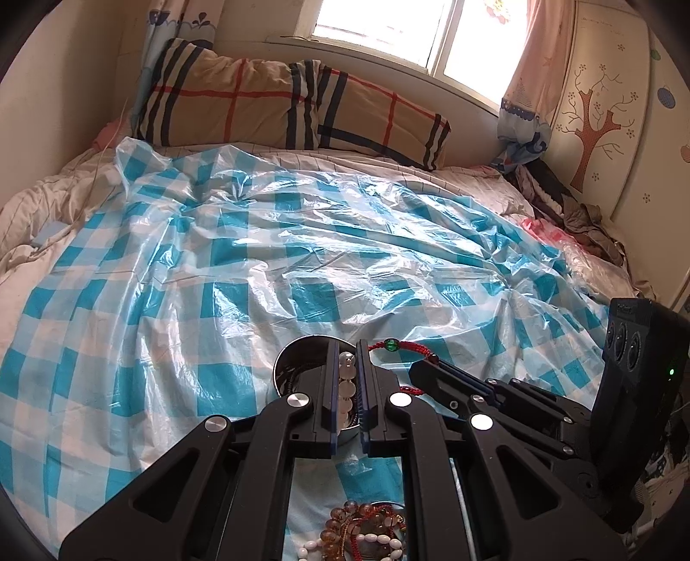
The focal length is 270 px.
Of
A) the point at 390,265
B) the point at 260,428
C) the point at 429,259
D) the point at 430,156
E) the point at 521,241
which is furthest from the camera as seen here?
the point at 430,156

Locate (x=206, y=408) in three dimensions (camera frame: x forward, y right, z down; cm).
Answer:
(18.8, -11.8, 11.0)

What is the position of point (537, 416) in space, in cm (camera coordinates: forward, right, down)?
(11.4, 11.9, 8.3)

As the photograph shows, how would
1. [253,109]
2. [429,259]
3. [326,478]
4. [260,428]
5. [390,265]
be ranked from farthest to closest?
[253,109] → [429,259] → [390,265] → [326,478] → [260,428]

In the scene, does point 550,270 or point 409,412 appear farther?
point 550,270

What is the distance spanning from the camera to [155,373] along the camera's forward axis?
7.58 inches

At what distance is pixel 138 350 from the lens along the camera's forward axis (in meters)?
0.20

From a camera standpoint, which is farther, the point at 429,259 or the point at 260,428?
the point at 429,259

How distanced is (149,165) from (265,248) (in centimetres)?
47.0

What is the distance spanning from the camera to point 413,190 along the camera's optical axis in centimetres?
77.9

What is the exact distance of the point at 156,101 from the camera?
0.54 metres

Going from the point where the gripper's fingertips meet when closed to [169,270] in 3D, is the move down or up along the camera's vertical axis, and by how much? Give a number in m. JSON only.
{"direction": "up", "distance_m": 0.050}

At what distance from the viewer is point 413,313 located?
33.0 centimetres

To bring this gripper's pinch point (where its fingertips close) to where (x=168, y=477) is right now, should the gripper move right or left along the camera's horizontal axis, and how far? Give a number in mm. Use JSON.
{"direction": "left", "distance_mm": 45}

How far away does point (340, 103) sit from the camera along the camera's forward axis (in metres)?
0.79

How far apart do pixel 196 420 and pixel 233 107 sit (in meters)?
0.83

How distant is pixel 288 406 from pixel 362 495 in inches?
6.77

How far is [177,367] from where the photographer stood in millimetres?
206

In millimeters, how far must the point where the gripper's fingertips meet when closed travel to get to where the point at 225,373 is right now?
154

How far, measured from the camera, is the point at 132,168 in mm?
455

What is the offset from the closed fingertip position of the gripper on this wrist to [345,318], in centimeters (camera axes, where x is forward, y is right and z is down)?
(19.0, 0.4, 1.0)

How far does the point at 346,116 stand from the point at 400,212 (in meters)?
0.46

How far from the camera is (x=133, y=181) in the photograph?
44.5 cm

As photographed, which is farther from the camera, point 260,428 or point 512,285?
point 512,285

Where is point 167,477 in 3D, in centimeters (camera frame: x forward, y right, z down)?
(4.2, -4.5, 5.1)

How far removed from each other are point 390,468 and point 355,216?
0.46m

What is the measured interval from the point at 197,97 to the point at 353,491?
0.96 meters
